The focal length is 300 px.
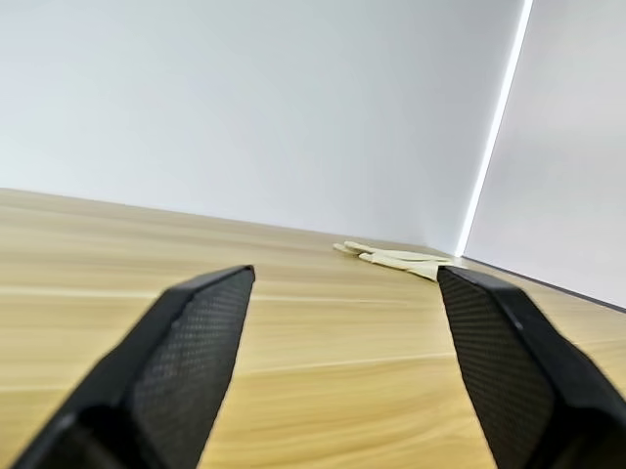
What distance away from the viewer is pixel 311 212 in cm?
71.1

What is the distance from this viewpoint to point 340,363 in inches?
8.40

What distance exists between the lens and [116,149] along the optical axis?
20.44 inches

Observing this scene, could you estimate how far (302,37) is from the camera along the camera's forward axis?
591mm

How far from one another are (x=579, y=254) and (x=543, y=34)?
1.887ft

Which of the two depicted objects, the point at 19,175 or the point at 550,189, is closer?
the point at 19,175

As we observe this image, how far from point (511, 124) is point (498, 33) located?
240 millimetres

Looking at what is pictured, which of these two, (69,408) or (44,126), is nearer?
(69,408)

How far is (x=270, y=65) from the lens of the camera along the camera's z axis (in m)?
0.582

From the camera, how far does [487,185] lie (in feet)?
2.836

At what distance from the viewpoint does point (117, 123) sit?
50.9cm

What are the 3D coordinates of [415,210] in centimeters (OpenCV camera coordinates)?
(27.5, -11.2, 83.0)

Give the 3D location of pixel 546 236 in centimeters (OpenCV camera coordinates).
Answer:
(57.0, -3.4, 73.9)

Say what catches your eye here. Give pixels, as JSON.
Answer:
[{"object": "pale cloth", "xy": [397, 256]}]

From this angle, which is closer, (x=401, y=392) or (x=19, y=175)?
(x=401, y=392)

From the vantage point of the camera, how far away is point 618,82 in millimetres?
636

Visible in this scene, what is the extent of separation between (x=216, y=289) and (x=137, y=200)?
58.0 centimetres

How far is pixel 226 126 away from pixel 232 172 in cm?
8.7
